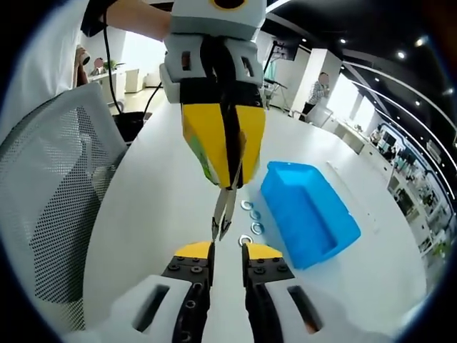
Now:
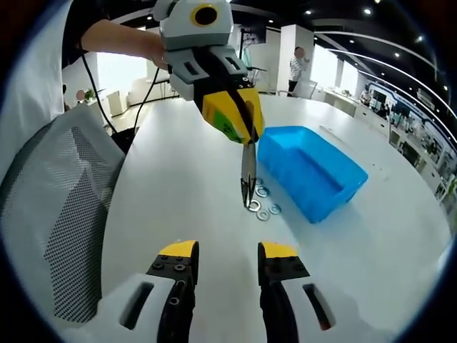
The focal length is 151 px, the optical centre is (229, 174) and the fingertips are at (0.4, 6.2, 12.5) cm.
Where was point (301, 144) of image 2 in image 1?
[306, 184]
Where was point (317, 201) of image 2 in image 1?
[308, 254]
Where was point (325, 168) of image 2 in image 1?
[324, 216]
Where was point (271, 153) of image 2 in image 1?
[274, 189]
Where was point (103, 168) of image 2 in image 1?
[101, 154]
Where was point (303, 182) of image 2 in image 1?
[299, 228]
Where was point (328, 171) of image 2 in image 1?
[326, 220]
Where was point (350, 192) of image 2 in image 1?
[342, 248]
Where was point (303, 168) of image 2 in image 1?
[302, 212]
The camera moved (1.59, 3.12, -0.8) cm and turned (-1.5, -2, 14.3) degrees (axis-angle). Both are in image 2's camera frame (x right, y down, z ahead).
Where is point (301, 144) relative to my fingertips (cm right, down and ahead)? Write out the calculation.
Match in image 1: (306, 184)
Lens distortion: too large to triangulate
Depth by eye ≈ 28.2 cm
Right of the camera ≈ 14.9 cm
Down from the camera ≈ -6.2 cm
From the fingertips = (right, down, depth) − fingertips = (14.9, -6.2, 28.2) − (0.4, 6.2, 12.5) = (14.5, -12.4, 15.7) cm
If I closed now, would that point be between the fingertips? no
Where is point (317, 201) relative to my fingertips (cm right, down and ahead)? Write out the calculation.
Match in image 1: (308, 254)
Lens distortion: too large to triangulate
Depth by eye ≈ 14.6 cm
Right of the camera ≈ 9.8 cm
Down from the camera ≈ 2.9 cm
From the fingertips = (right, down, depth) − fingertips = (9.8, 2.9, 14.6) − (0.4, 6.2, 12.5) = (9.4, -3.3, 2.1) cm
If I closed now, would that point be between the fingertips? no
